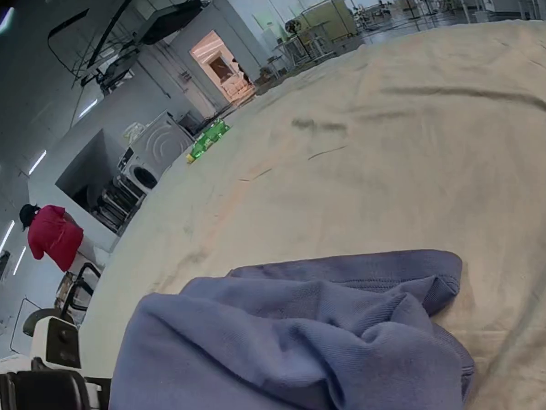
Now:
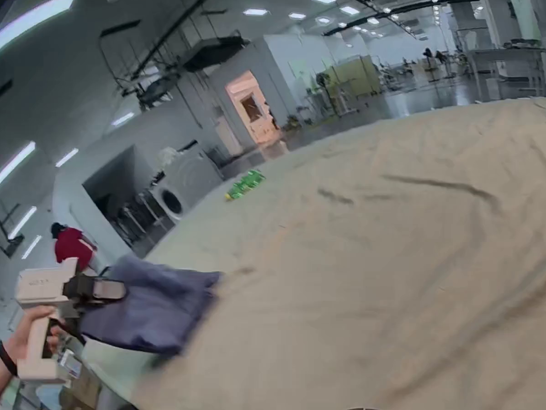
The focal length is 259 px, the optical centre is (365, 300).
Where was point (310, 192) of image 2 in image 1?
[282, 127]
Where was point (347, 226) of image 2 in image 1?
[341, 162]
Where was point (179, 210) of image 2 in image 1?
[153, 184]
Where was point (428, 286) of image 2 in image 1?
[537, 282]
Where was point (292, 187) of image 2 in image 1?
[258, 128]
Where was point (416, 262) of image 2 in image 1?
[495, 224]
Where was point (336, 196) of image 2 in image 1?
[317, 125]
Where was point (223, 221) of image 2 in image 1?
[181, 188]
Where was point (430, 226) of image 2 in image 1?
[495, 153]
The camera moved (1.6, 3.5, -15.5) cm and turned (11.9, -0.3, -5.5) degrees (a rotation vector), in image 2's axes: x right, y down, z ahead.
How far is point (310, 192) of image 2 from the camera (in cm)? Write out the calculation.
In image 1: (282, 127)
Lens distortion: too large to triangulate
Depth ≈ 54.0 cm
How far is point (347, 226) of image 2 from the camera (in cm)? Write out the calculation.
In image 1: (341, 162)
Lens distortion: too large to triangulate
Depth ≈ 38.7 cm
